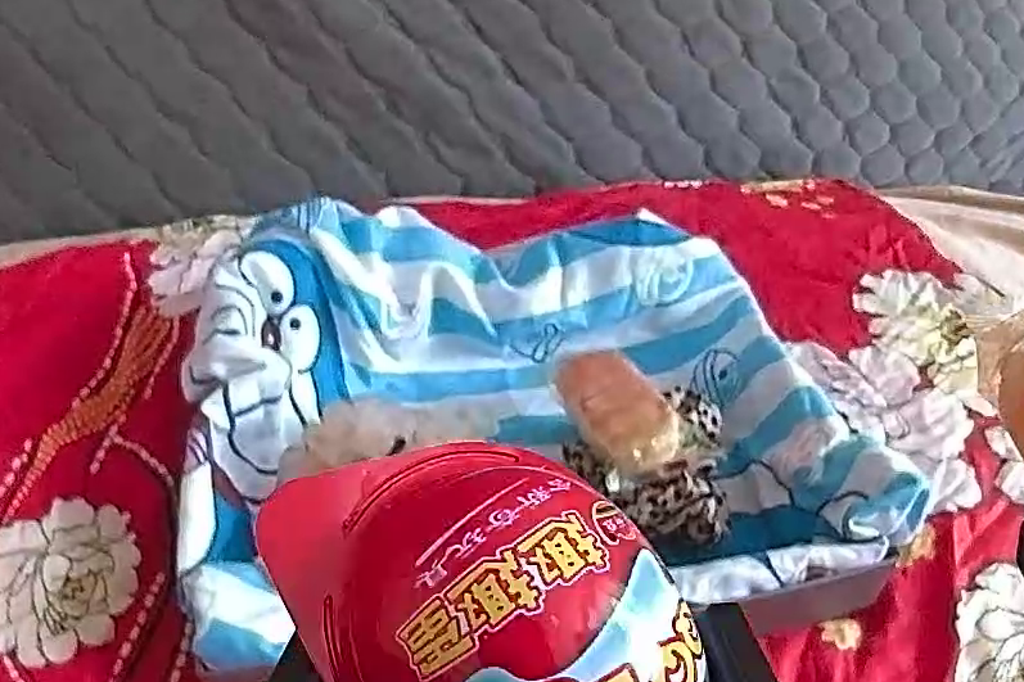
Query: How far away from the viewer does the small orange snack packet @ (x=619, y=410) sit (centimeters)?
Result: Roughly 36.5 cm
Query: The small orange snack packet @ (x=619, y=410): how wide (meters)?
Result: Roughly 0.041 m
